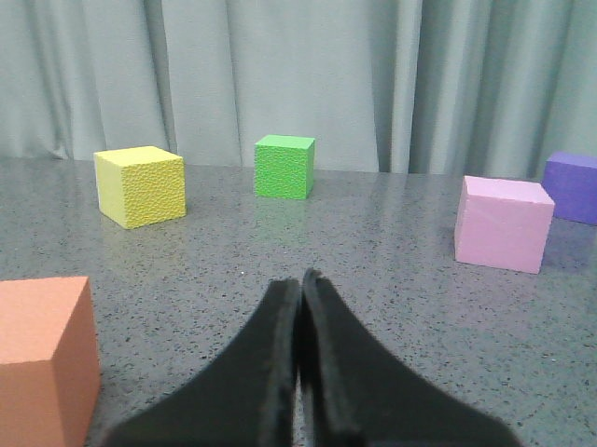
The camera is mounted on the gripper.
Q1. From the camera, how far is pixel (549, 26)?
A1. 23.4 inches

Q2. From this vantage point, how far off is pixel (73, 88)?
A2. 24.2 inches

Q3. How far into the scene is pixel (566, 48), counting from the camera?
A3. 24.3 inches

